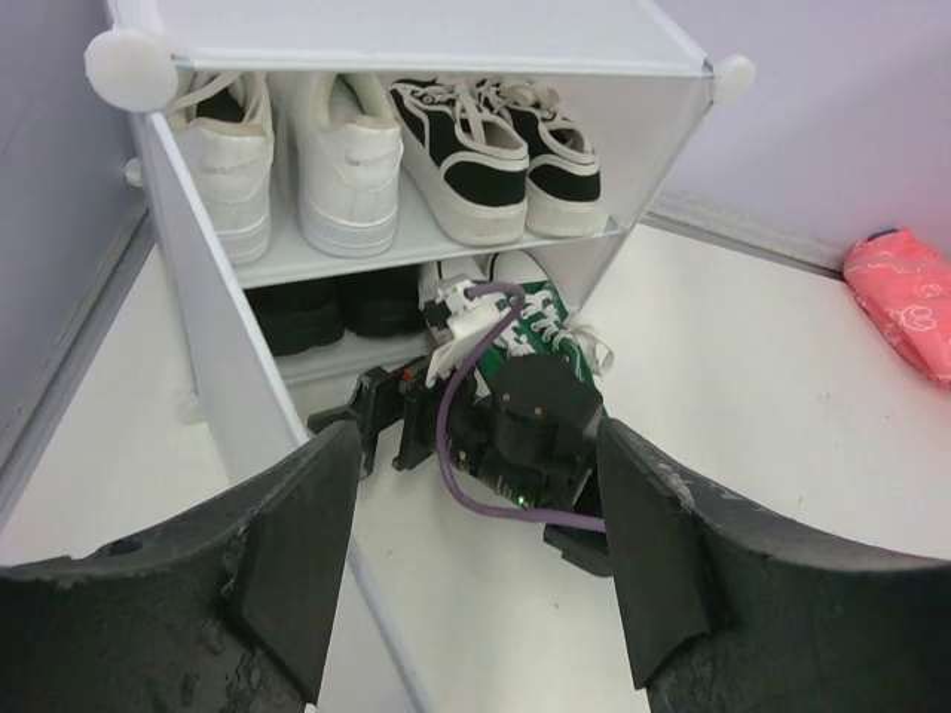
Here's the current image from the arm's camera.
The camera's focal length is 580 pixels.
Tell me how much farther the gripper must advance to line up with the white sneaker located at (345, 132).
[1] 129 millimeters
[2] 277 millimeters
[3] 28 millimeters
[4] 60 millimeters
2
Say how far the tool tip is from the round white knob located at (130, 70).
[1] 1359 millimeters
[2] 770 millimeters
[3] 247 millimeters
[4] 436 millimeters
3
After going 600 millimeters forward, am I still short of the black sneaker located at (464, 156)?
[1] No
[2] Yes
1
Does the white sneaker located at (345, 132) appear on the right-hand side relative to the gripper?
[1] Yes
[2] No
2
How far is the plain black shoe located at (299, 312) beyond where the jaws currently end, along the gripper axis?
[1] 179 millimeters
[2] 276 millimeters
2
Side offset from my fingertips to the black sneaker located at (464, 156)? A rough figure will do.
11 millimeters left
